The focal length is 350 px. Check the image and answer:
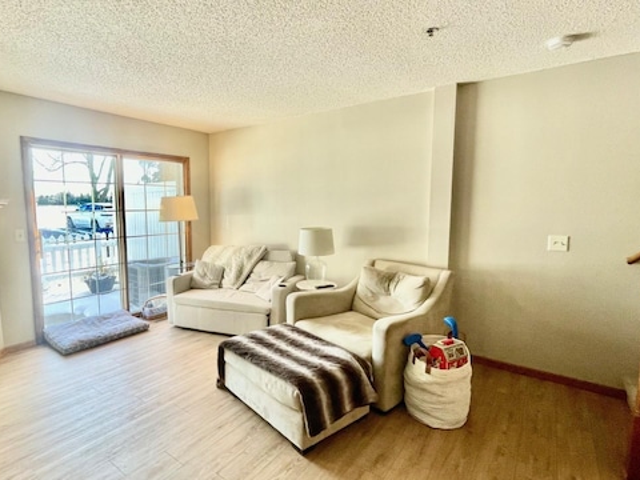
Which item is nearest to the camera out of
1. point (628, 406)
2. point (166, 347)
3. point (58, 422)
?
point (58, 422)

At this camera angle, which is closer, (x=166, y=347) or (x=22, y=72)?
(x=22, y=72)

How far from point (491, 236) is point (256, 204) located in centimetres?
264

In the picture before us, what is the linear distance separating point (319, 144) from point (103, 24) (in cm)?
235

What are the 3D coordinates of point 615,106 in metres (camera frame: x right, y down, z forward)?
(2.00, -0.92, 2.60)

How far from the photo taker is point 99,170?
142 inches

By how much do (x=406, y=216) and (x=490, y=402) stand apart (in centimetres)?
163

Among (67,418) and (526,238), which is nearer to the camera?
(67,418)

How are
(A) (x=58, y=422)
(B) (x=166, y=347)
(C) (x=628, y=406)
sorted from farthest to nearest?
(B) (x=166, y=347) → (C) (x=628, y=406) → (A) (x=58, y=422)

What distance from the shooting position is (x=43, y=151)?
3.17 metres

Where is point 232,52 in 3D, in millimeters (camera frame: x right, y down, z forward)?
(-578, -1222, 2219)

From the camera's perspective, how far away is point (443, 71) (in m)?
2.71

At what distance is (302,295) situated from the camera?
9.57 feet

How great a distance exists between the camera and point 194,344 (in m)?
3.31

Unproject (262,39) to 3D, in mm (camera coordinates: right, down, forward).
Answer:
(-357, -1204, 2059)

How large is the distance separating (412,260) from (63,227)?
140 inches

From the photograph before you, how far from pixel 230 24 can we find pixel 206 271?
274 centimetres

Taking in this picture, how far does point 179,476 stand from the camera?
1705mm

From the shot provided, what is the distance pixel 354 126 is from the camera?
360 cm

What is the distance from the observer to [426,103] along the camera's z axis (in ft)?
10.5

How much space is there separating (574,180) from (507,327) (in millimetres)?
1230

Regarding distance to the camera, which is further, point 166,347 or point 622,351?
point 166,347

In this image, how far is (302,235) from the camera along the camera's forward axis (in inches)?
133
